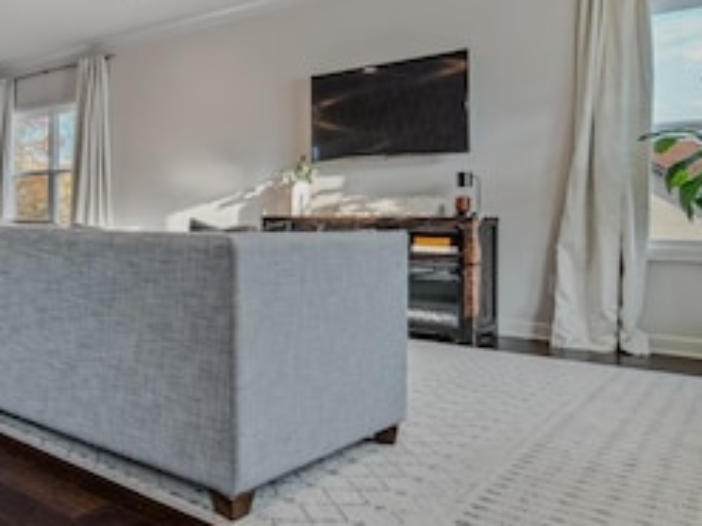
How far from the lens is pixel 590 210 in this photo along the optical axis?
433cm

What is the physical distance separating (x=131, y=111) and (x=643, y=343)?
468 cm

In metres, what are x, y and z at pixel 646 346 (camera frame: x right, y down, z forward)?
(1.56, 0.46, 4.28)

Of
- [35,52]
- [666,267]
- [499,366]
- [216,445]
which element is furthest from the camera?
[35,52]

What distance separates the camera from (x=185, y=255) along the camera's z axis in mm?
1572

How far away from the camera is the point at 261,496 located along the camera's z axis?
1784 millimetres

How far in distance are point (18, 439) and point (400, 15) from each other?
4.04m

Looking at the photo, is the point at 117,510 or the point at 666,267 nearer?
the point at 117,510

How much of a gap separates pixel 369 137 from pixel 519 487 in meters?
3.27

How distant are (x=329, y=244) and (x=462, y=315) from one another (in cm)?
253

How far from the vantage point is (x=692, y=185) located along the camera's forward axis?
12.6 ft

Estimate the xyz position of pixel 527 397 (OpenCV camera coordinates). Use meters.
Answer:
(0.67, 0.56, 3.06)

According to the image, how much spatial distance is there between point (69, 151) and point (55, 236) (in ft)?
18.2

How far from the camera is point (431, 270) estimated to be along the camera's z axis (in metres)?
4.43

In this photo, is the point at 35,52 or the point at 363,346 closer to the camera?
the point at 363,346

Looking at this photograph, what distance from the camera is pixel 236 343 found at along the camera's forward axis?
1.53 meters

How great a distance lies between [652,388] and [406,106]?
2.39 metres

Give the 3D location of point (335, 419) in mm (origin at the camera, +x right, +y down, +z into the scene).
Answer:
(-86, 463, 1974)

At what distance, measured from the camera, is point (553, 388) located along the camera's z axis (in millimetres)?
3245

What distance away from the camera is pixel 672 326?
4.36 m

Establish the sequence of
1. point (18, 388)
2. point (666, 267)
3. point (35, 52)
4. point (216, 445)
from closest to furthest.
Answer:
1. point (216, 445)
2. point (18, 388)
3. point (666, 267)
4. point (35, 52)

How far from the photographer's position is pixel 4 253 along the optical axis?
1.98m
